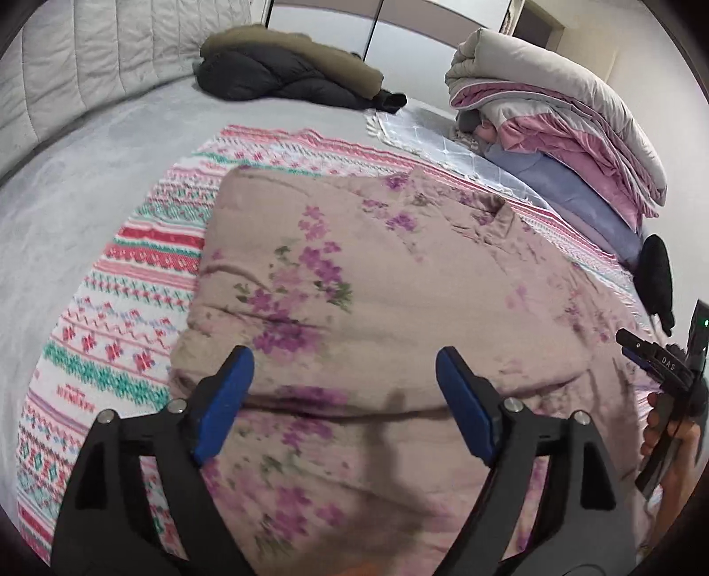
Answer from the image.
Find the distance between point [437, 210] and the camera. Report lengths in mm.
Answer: 300 mm.
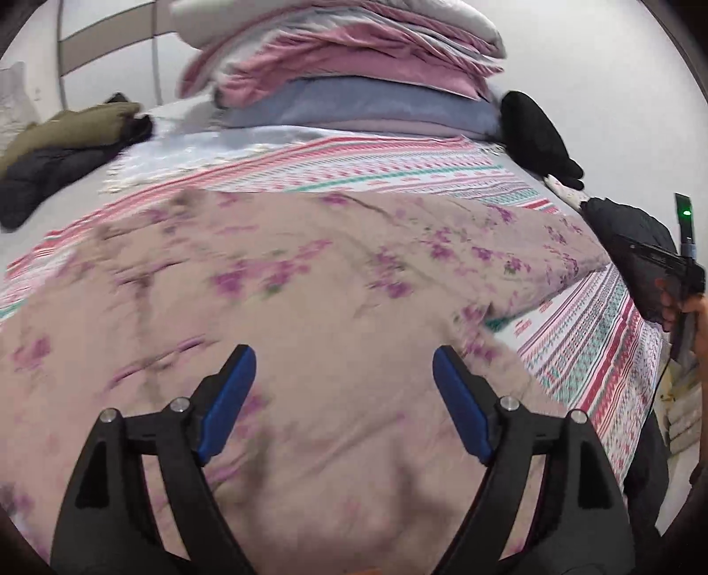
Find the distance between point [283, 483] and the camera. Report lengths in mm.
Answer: 134 mm.
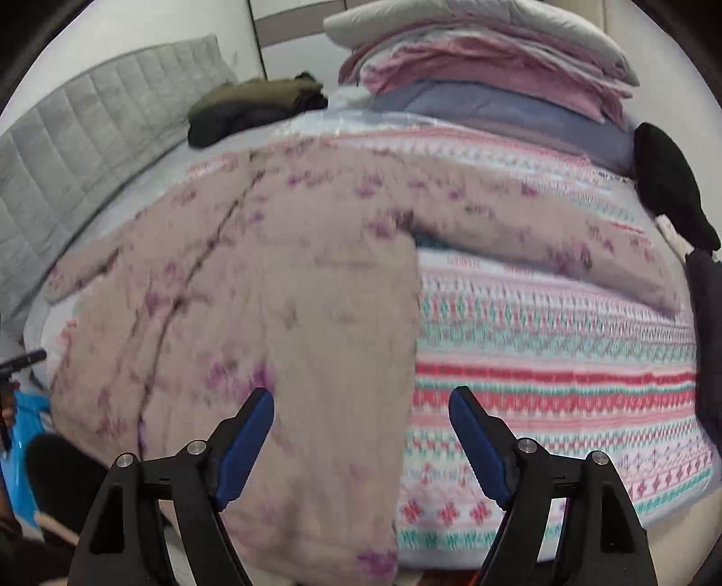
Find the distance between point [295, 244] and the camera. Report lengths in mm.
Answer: 300 mm.
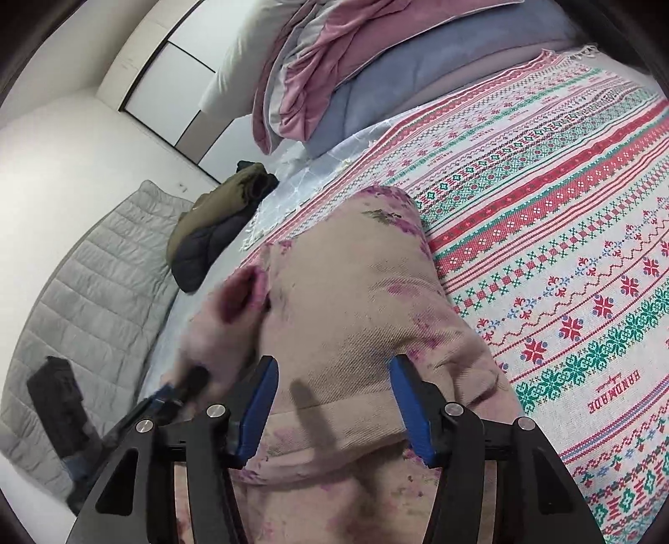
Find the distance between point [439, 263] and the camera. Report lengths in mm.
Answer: 201 mm.
